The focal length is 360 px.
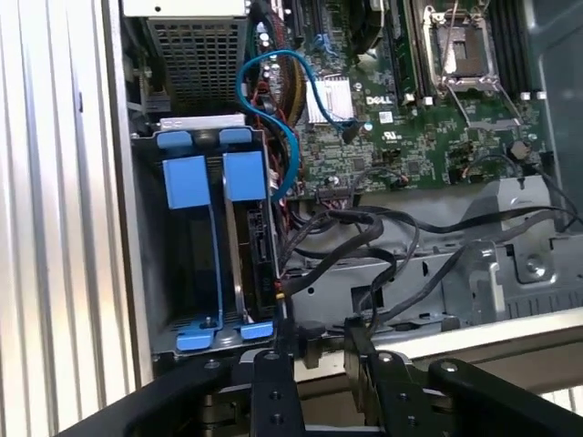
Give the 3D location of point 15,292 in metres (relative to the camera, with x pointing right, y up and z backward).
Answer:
(-0.233, -0.059, -0.302)

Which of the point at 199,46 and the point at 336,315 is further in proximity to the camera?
the point at 336,315

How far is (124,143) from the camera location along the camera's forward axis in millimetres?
174

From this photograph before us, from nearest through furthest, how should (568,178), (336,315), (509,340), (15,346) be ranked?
(509,340) → (336,315) → (15,346) → (568,178)

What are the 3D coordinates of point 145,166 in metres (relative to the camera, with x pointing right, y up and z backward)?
(-0.082, 0.032, -0.202)

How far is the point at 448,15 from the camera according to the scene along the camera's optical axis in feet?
1.253

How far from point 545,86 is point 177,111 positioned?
1.290 feet

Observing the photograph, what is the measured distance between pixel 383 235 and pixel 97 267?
0.270 meters

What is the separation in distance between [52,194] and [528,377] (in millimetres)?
381

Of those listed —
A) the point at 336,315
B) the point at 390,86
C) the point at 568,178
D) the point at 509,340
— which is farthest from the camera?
the point at 568,178

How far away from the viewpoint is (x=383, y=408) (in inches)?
3.19

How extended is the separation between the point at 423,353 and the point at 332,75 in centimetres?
26.5

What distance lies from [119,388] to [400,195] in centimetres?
31.9

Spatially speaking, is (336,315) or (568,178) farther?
(568,178)

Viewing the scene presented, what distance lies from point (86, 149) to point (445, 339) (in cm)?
32.8

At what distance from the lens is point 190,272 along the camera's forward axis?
1.066ft

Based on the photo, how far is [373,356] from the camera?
11.1 cm

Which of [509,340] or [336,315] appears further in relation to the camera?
[336,315]

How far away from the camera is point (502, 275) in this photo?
28.1cm

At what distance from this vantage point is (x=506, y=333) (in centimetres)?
20.1

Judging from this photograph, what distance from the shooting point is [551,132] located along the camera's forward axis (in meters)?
0.397

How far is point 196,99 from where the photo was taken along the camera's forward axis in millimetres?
286

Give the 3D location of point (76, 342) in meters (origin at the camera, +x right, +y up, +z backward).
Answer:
(-0.185, -0.103, -0.309)
